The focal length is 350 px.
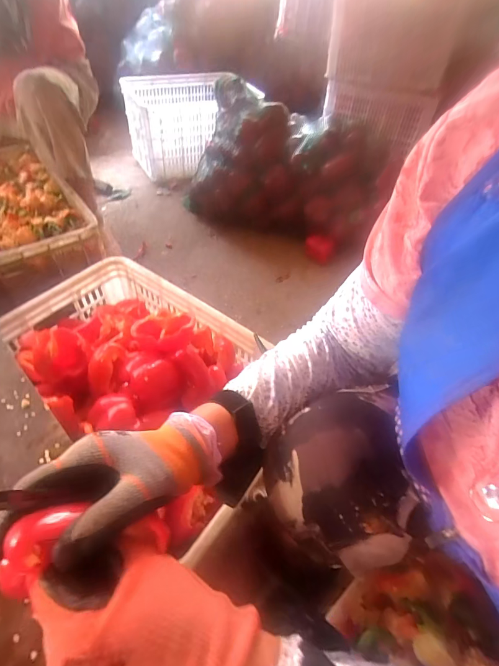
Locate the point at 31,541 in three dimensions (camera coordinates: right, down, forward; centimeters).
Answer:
(-13.5, 12.9, 21.8)

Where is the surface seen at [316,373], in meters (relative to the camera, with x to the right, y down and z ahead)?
(0.068, 0.041, 0.358)

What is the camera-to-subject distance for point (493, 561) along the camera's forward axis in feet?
0.705

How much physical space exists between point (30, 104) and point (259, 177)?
639mm

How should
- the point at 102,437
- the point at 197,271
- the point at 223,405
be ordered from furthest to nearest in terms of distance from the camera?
the point at 197,271 → the point at 223,405 → the point at 102,437

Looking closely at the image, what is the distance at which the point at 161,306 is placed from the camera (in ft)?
2.441

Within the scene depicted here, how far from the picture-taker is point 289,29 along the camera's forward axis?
218.3 centimetres

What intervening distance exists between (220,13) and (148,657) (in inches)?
88.80

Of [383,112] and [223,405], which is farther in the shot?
[383,112]

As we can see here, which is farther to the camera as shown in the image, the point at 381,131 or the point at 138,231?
the point at 381,131

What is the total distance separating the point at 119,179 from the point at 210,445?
56.59 inches

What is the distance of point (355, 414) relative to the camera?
12.08 inches

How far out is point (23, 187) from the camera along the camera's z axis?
3.113 feet

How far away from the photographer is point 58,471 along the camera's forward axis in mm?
245

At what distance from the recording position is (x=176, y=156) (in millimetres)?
1442

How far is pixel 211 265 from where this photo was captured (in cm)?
119.4

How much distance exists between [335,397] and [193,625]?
20.9 cm

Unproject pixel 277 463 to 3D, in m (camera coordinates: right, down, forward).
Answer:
(0.025, 0.115, 0.312)

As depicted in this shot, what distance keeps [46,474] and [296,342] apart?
0.837 ft

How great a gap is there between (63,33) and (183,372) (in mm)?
1045

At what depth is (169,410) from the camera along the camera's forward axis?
1.740ft

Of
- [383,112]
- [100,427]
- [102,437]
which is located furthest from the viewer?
[383,112]
